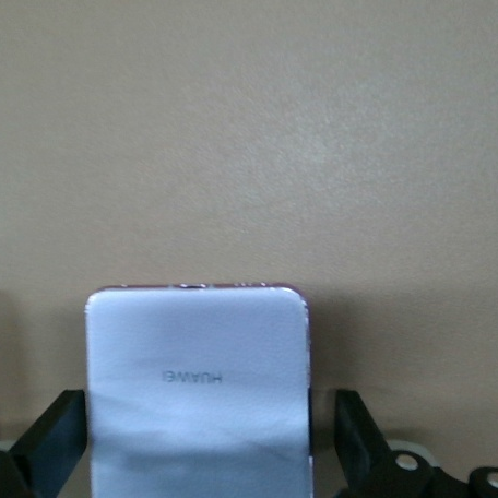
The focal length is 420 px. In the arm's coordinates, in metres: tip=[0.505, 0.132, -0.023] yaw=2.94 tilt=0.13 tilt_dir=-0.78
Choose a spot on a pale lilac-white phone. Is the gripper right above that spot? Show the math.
Pale lilac-white phone: at (196, 352)
Going straight down, the gripper lands at: (210, 400)
Offset right in the picture ~ 0.001 m
Offset up in the picture ~ 0.028 m
Picture right, in the arm's axes = (cos(yaw), sin(yaw)) = (cos(2.94), sin(2.94)) = (-0.980, 0.200)
Picture up, in the arm's axes = (-sin(yaw), cos(yaw)) = (-0.200, -0.980)
Move = offset right * picture right + offset up * picture up = 0.001 * (-0.980, 0.200) + 0.028 * (-0.200, -0.980) = (-0.007, -0.027) m
Target = tip + move = (0.505, 0.132) + (-0.007, -0.027) = (0.498, 0.105) m
Distance to move = sqrt((-0.007)**2 + (-0.027)**2) = 0.028 m
Lined up (within 0.02 m)? 0.028 >= 0.02, so no
